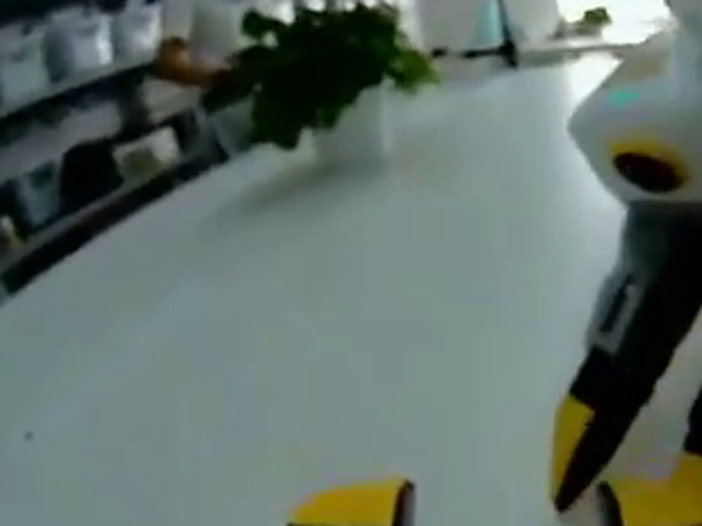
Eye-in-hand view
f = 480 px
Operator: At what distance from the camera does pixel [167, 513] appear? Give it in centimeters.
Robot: 24 cm or so.
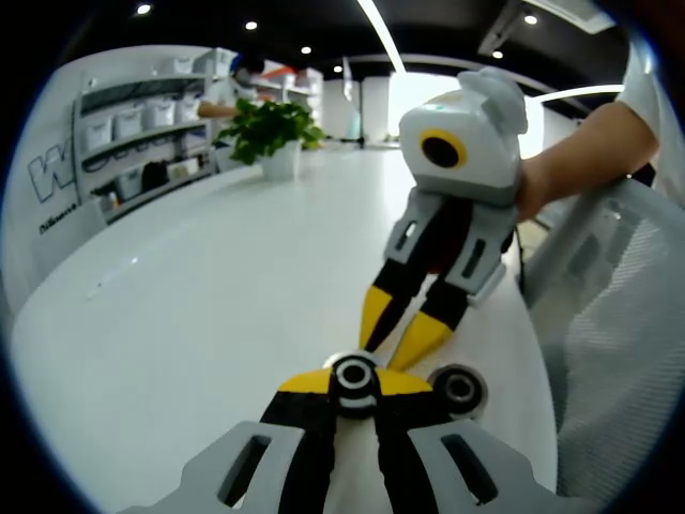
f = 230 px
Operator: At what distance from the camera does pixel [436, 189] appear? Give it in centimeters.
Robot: 15 cm or so.
